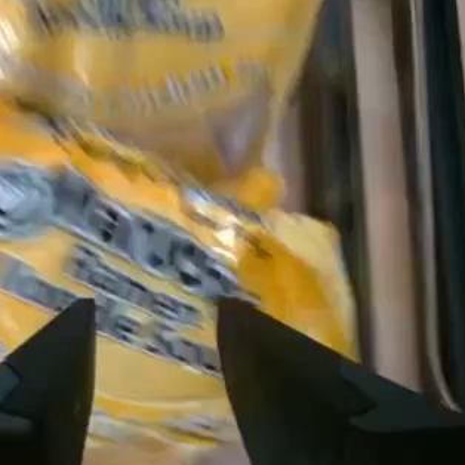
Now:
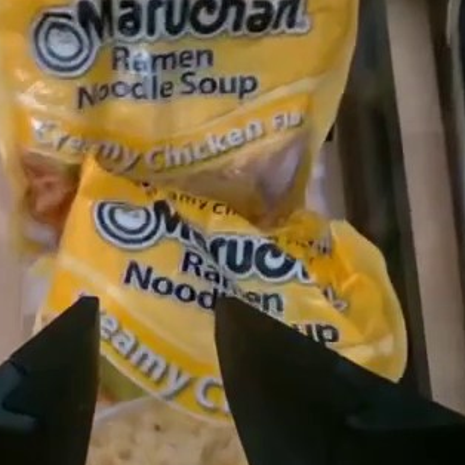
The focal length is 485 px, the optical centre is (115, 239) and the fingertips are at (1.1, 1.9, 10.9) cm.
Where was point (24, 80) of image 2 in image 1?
out of view
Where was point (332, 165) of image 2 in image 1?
[291, 132]
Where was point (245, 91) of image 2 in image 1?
[209, 35]
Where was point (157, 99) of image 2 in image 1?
[117, 33]
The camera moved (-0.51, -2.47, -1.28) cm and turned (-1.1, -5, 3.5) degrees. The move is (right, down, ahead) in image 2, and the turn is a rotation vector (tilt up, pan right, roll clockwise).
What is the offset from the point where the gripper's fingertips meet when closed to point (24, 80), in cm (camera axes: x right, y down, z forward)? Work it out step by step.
In image 1: out of view, so can't triangulate
Depth: about 16.5 cm
Right of the camera = (x - centre x) * depth / focal length = (24 - 115) * 16.5 / 485 = -3.1 cm
Down from the camera = (y - centre y) * depth / focal length = (80 - 239) * 16.5 / 485 = -5.4 cm
From the fingertips = (right, down, depth) - fingertips = (-3.1, -5.4, 16.5) - (1.1, 1.9, 10.9) = (-4.2, -7.3, 5.6) cm
Would the fingertips close on that exact spot? no
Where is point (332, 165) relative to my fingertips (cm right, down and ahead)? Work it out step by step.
In image 1: (291, 132)
Lens distortion: small
Without the rotation = (291, 132) rotated by (1.1, 5, -3.5) degrees = (334, 106)
Parallax in y = 106 - 165 = -59 px
Pixels from centre = 106 - 239 = -133 px
Depth = (focal length * move down - pixels from centre * move ahead) / parallax = (485 * (-2.47) - (-133) * (-1.28)) / (-59) = (-1197.95 - 170.24) / (-59) = -1368.19 / (-59) = 23.2 cm
Right of the camera = (x - centre x) * depth / focal length = (332 - 115) * 23.2 / 485 = 10.4 cm
Down from the camera = (y - centre y) * depth / focal length = (165 - 239) * 23.2 / 485 = -3.5 cm
From the fingertips = (right, down, depth) - fingertips = (10.4, -3.5, 23.2) - (1.1, 1.9, 10.9) = (9.3, -5.4, 12.3) cm
Would the fingertips close on that exact spot? no
